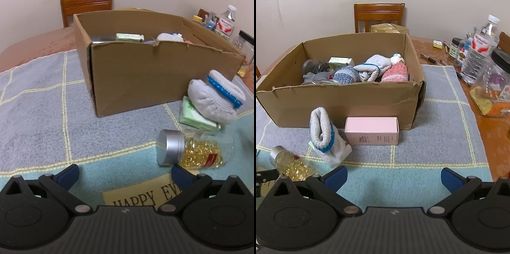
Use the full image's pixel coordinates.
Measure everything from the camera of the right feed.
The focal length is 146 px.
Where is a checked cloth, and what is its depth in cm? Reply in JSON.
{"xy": [431, 137], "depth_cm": 25.5}
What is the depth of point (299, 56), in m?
0.285
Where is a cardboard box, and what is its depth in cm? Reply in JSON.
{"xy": [341, 103], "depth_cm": 19.4}
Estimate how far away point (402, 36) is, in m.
0.297
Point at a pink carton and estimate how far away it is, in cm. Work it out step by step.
Location: (372, 130)
Edges: (344, 130), (399, 130)
Apparent size = 399 - 344 = 55 px
True size ≈ 8.1 cm
Distance = focal length × true size / apparent size = 146 × 8.1 / 55 = 21.5 cm
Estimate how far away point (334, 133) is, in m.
0.170
